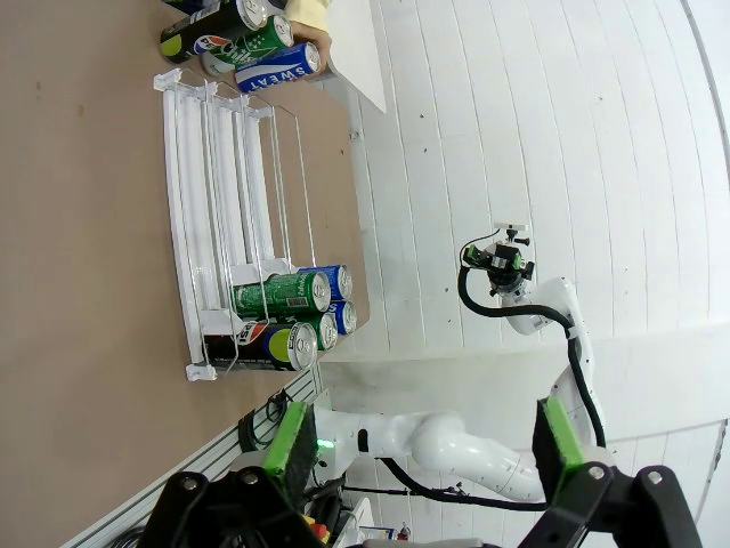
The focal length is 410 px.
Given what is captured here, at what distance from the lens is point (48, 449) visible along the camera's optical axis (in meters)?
0.268

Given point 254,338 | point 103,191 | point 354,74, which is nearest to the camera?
point 103,191

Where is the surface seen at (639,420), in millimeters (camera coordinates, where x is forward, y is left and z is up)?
(1649, -1364, -700)

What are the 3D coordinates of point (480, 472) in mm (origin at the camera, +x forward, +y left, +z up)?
(805, -252, -416)

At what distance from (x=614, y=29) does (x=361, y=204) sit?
1.607 metres

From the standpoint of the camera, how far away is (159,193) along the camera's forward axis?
0.436m

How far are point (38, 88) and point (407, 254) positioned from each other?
1.796m

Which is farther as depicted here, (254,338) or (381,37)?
(381,37)

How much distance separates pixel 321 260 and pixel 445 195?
1.183 m

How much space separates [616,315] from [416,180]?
1.145 metres

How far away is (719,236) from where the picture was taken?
4.777 ft

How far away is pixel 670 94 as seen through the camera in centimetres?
146.0

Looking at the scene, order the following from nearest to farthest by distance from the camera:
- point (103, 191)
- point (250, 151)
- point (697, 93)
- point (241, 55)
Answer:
point (103, 191), point (241, 55), point (250, 151), point (697, 93)

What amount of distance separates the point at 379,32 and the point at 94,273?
200.7 centimetres

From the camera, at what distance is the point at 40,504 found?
24.3 centimetres

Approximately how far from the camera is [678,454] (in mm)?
1581

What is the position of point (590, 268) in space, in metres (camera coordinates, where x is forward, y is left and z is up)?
(1.693, -1.029, 0.048)

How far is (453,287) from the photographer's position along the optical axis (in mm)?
1924

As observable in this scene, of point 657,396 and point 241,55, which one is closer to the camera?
point 241,55

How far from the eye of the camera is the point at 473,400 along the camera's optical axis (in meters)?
1.949

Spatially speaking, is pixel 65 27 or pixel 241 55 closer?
pixel 65 27

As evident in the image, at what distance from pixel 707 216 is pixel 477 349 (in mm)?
1346

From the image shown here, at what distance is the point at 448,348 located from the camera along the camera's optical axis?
1.967 metres
